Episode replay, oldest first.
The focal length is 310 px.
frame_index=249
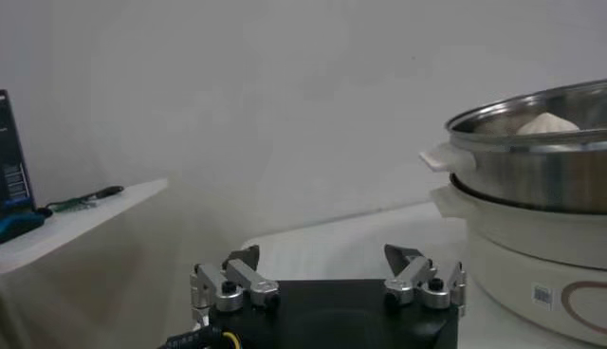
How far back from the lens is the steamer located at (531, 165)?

27.8 cm.

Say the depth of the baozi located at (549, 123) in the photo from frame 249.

40.7 cm.

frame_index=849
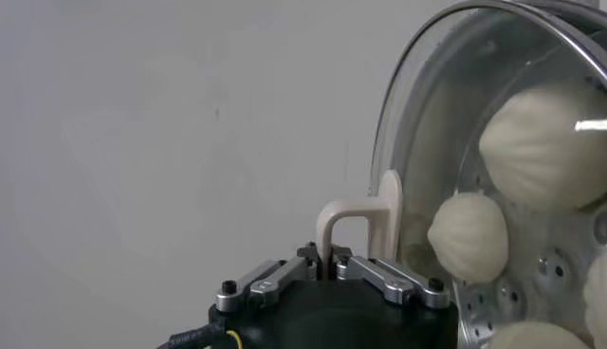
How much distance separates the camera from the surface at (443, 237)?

26.7 cm.

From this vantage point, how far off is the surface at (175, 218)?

53.7 cm.

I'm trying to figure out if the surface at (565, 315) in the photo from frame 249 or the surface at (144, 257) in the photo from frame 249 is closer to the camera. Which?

The surface at (565, 315) in the photo from frame 249.

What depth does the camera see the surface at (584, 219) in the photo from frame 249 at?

25.7 cm.

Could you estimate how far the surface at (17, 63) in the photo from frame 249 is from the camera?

74.1 cm.

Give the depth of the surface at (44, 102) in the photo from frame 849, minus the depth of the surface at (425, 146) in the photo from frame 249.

-17.6 cm.

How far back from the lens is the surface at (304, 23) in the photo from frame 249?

65.8 cm.

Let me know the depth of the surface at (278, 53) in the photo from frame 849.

51.0 cm.

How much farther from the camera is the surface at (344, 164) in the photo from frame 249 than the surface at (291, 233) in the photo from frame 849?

19.4 cm.

